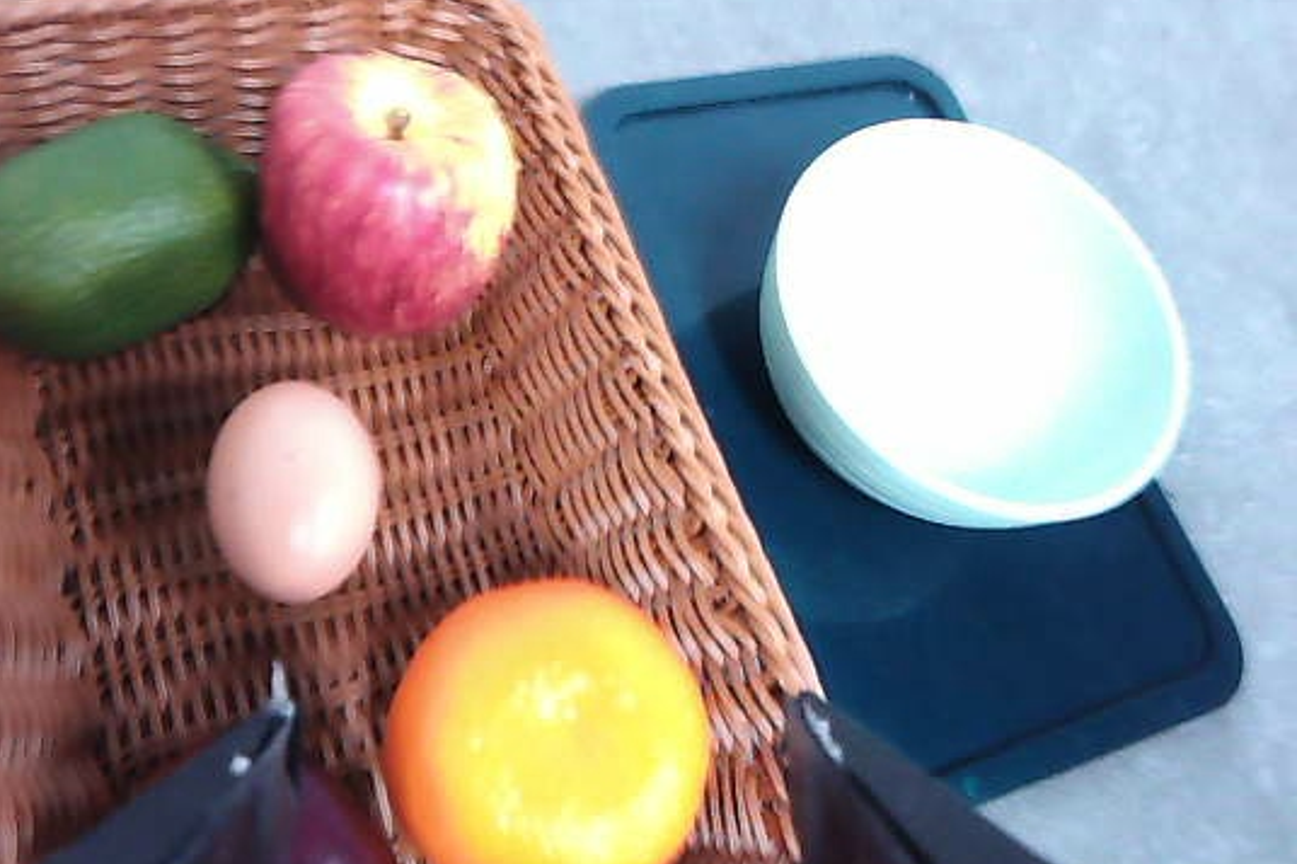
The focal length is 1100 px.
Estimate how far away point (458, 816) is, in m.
0.243
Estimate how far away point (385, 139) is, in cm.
28.1
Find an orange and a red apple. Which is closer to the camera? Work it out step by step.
Orange: at (548, 751), depth ≈ 24.4 cm
Red apple: at (390, 163), depth ≈ 27.8 cm
Comparison: 24.4 < 27.8
Closer to the camera: orange
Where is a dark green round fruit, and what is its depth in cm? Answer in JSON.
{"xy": [112, 231], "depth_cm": 27.5}
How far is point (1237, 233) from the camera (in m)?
0.468
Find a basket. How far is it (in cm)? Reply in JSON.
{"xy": [68, 635], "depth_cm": 27.8}
